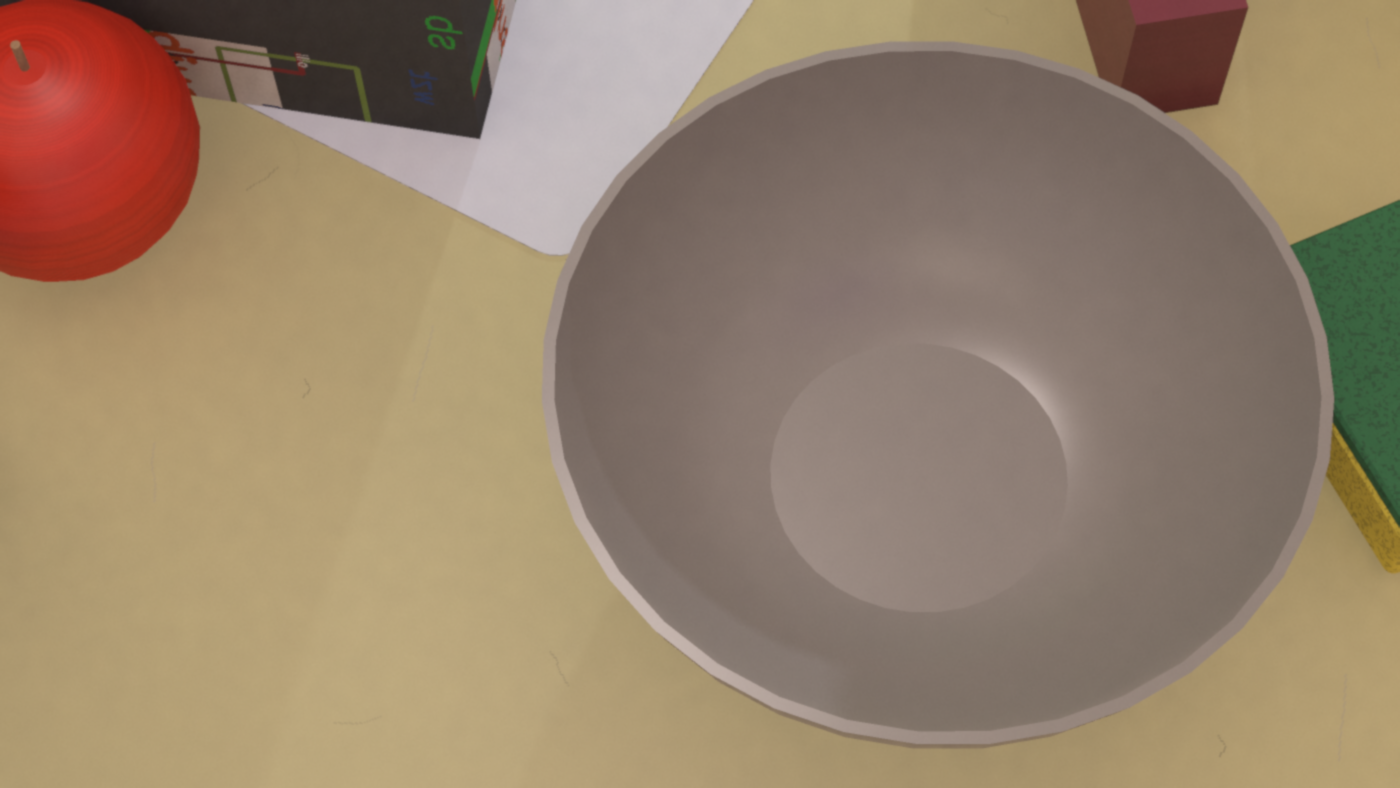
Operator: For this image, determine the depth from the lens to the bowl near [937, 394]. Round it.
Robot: 69 cm
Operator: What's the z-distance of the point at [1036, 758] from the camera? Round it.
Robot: 65 cm
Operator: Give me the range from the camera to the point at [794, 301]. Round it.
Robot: 69 cm
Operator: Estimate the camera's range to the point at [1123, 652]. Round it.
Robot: 63 cm
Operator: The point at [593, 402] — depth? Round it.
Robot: 65 cm
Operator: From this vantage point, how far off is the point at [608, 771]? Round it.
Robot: 65 cm
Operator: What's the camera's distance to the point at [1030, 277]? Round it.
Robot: 69 cm
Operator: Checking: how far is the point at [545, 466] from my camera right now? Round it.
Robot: 69 cm
